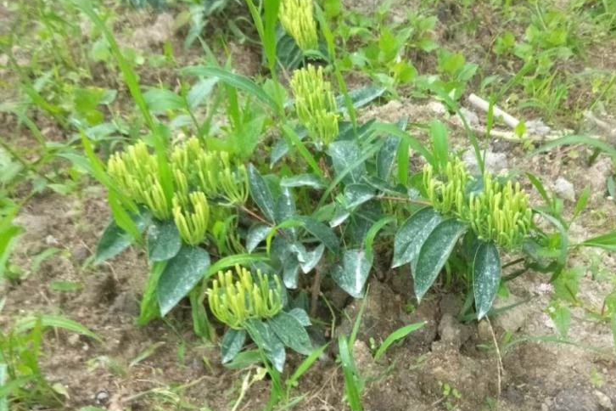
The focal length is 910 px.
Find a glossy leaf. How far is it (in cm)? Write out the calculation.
Location: (435, 254)
Edge pixels: (415, 294), (456, 219)
Span in the image = √((456 − 415)² + (294 − 219)²) = 85 px
True span ≈ 8.2 cm
Depth = focal length × true span ÷ span in the image = 910 × 8.2 ÷ 85 = 87.8 cm
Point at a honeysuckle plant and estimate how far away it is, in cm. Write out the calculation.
Location: (306, 211)
Edge pixels: (114, 219), (527, 205)
Span in the image = √((527 − 114)² + (219 − 205)²) = 413 px
True span ≈ 42.5 cm
Depth = focal length × true span ÷ span in the image = 910 × 42.5 ÷ 413 = 93.6 cm
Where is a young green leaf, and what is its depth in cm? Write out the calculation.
Location: (486, 277)
Edge pixels: (479, 319), (488, 240)
Span in the image = √((488 − 479)² + (319 − 240)²) = 80 px
True span ≈ 7.6 cm
Depth = focal length × true span ÷ span in the image = 910 × 7.6 ÷ 80 = 86.5 cm
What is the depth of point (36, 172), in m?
1.124
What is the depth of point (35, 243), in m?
1.057
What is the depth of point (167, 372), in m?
0.948
